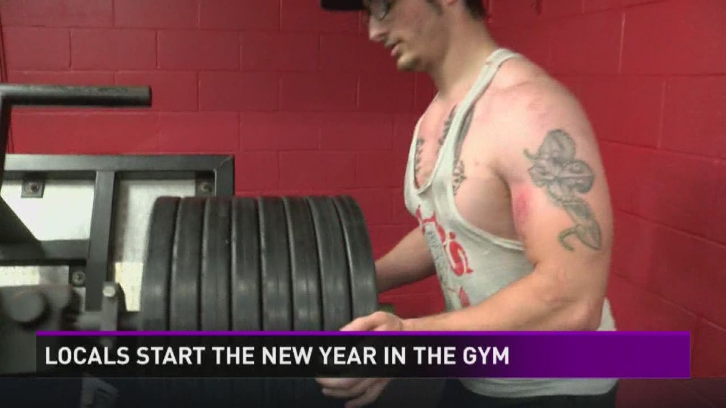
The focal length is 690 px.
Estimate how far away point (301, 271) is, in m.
0.85
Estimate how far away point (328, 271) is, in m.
0.86
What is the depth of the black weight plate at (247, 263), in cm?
83.4
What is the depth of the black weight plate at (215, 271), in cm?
82.7
